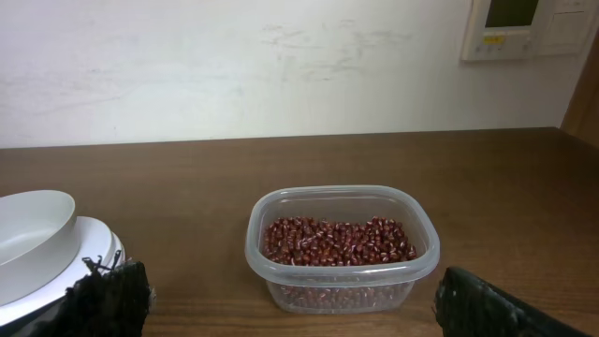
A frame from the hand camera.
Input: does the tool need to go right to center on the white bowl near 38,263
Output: No
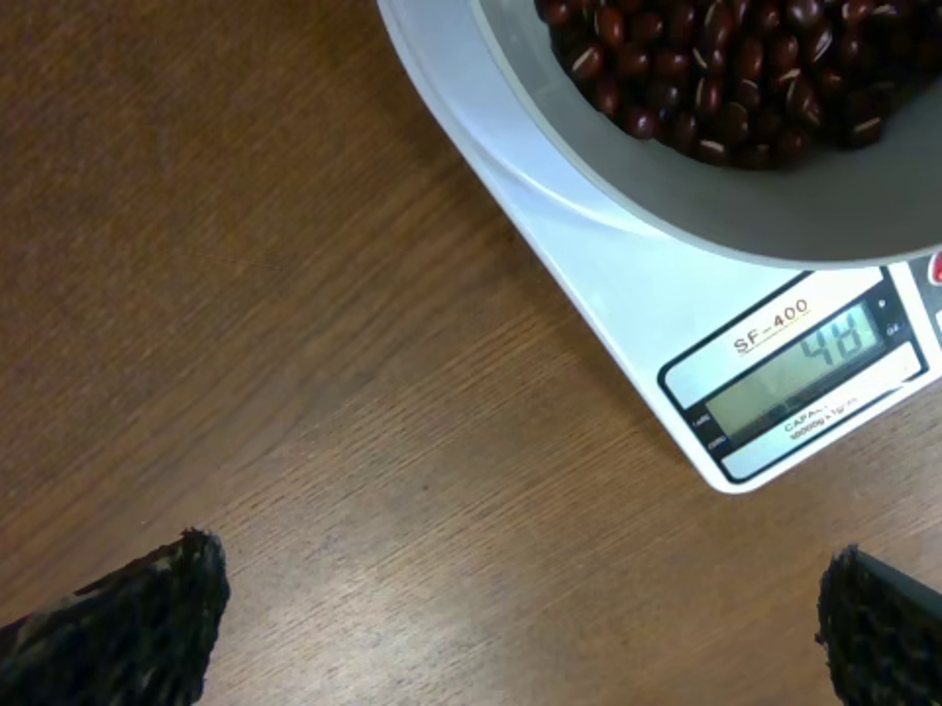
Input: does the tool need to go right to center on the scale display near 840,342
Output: Yes
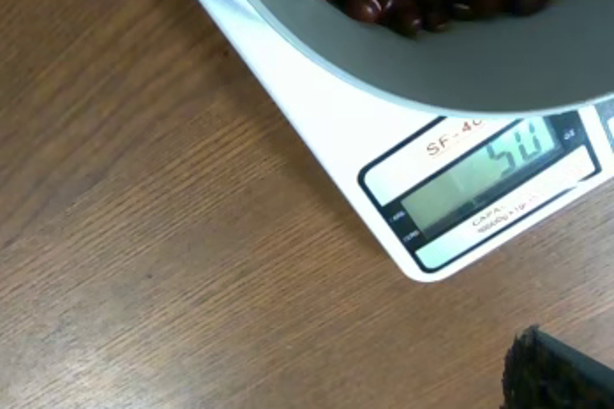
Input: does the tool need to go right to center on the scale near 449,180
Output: Yes
